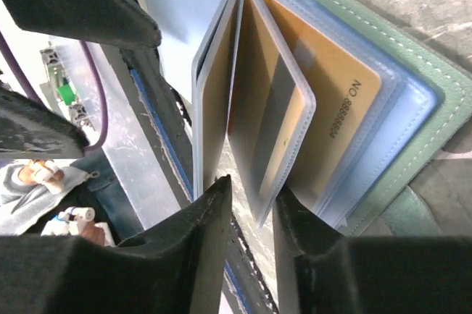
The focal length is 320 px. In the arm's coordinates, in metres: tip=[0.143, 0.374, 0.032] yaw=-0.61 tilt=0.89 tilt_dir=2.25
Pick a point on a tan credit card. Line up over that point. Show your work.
Tan credit card: at (344, 82)
Where the gripper would land: (251, 183)
Error right in the image ≈ 0.036 m
Error up in the image ≈ 0.063 m
Image right, in the arm's axes = (cos(yaw), sin(yaw)) = (cos(-0.61), sin(-0.61)) = (0.820, -0.573)
Image up, in the arm's axes = (-sin(yaw), cos(yaw)) = (0.573, 0.820)
Move = error right × image right + error up × image up = 0.036 × (0.820, -0.573) + 0.063 × (0.573, 0.820) = (0.066, 0.031) m
New position = tip + move = (0.143, 0.374) + (0.066, 0.031) = (0.209, 0.405) m
Length of the move = √(0.066² + 0.031²) = 0.073 m
Lined up before moving (within 0.02 m)? 0.073 ≥ 0.02, so no
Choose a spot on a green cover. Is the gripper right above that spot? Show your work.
Green cover: at (459, 89)
Where the gripper would land: (251, 183)
Error right in the image ≈ 0.063 m
Error up in the image ≈ 0.069 m
Image right, in the arm's axes = (cos(yaw), sin(yaw)) = (cos(-0.61), sin(-0.61)) = (0.820, -0.573)
Image up, in the arm's axes = (-sin(yaw), cos(yaw)) = (0.573, 0.820)
Move = error right × image right + error up × image up = 0.063 × (0.820, -0.573) + 0.069 × (0.573, 0.820) = (0.091, 0.020) m
New position = tip + move = (0.143, 0.374) + (0.091, 0.020) = (0.234, 0.394) m
Length of the move = √(0.091² + 0.020²) = 0.093 m
Lined up (within 0.02 m)? 0.093 ≥ 0.02, so no
